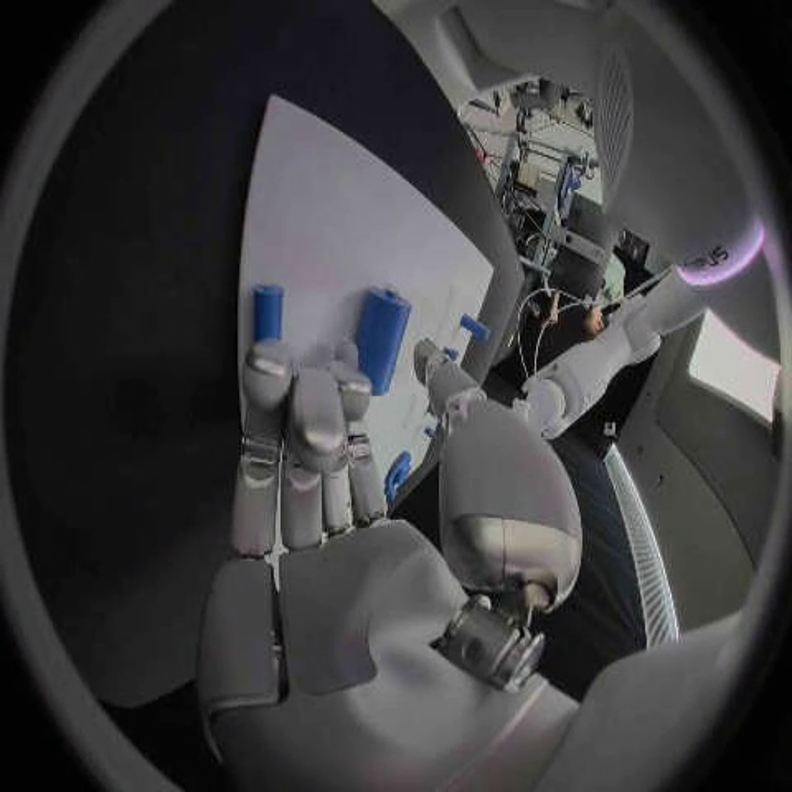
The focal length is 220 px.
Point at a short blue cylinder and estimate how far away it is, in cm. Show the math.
Position in the image: (383, 317)
Endpoints: (357, 335), (400, 347)
Span in the image = sqrt((400 - 357)**2 + (347 - 335)**2) = 45 px
Actual span ~ 3.1 cm
Distance from the camera = focal length * actual span / span in the image = 220 * 3.1 / 45 = 15.2 cm
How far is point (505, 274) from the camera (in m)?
0.44
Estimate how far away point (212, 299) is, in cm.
8.2
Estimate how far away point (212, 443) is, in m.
0.11
